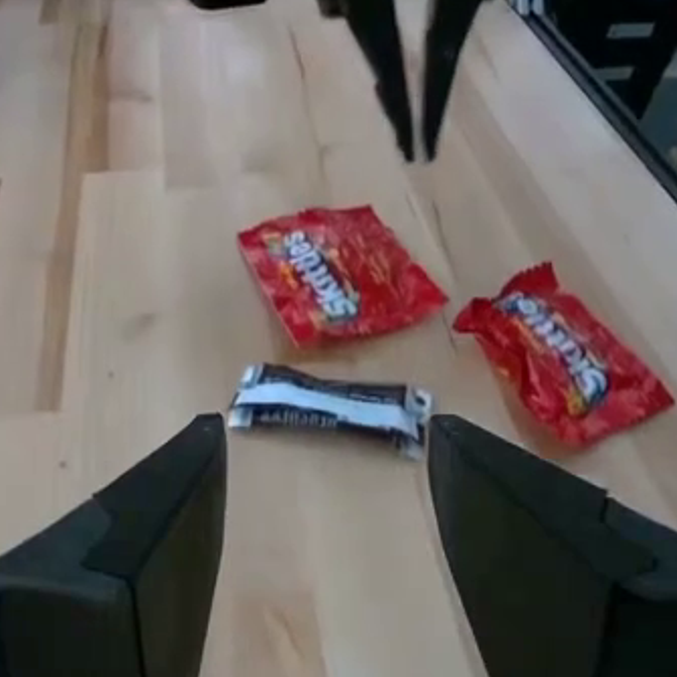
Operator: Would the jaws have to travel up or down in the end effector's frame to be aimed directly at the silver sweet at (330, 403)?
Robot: Down
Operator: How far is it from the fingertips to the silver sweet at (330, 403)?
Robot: About 0.138 metres
